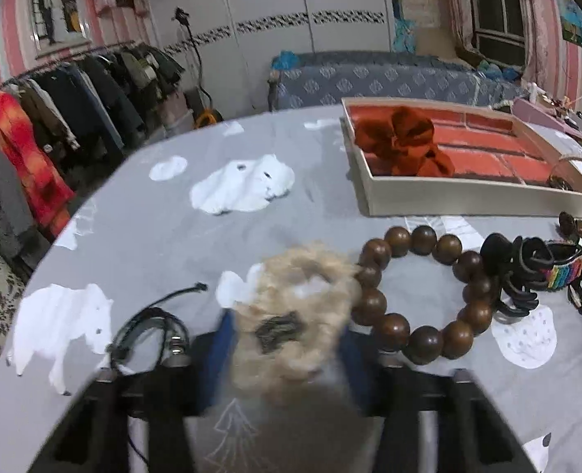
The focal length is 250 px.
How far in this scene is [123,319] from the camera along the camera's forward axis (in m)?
0.15

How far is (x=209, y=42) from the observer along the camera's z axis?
7.775 ft

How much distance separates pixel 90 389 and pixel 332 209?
0.19 m

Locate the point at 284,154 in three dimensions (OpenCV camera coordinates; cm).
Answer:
(-0.7, -9.4, 28.2)

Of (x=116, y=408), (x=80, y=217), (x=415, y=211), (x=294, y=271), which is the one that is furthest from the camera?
(x=80, y=217)

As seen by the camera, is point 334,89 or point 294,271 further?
point 334,89

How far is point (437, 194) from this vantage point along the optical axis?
16.6 cm

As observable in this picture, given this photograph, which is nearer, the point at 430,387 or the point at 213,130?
the point at 430,387

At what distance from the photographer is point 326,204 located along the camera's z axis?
0.21 m

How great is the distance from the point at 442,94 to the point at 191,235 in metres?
1.62

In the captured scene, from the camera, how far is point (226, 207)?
0.22 meters

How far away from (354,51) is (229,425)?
353.4 centimetres

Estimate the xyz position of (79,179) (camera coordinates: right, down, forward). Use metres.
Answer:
(-1.554, -0.444, 1.352)

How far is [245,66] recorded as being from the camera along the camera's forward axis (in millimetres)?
2638

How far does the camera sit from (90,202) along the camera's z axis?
279 millimetres

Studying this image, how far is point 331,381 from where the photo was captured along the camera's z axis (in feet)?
0.35

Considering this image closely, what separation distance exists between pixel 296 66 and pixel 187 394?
2.65 m

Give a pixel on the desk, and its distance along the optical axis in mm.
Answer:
[158,231], 214 mm
